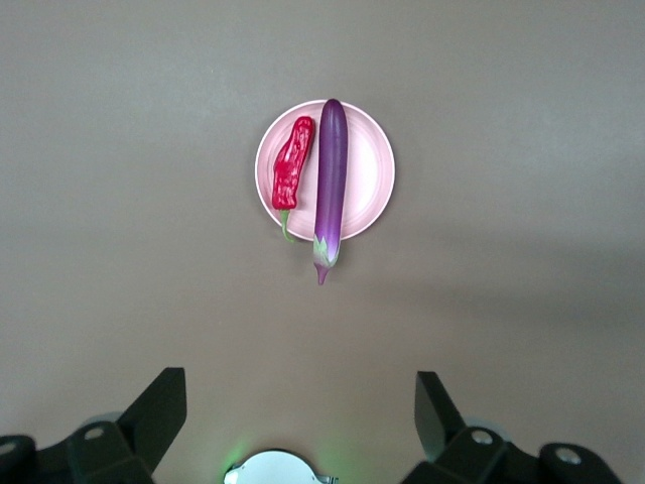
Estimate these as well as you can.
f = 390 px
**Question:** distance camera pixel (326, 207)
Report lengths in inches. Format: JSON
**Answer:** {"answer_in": 21.1}

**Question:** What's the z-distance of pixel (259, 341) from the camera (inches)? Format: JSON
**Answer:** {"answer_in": 25.3}

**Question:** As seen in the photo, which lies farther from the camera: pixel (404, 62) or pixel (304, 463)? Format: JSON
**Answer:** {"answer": "pixel (304, 463)"}

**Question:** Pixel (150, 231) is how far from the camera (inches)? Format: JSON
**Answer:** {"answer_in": 24.0}

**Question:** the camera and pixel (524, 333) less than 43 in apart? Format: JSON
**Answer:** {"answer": true}

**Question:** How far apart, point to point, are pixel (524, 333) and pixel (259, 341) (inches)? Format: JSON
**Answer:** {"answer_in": 16.7}

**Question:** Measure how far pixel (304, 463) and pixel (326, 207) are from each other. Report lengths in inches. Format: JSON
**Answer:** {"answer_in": 18.3}

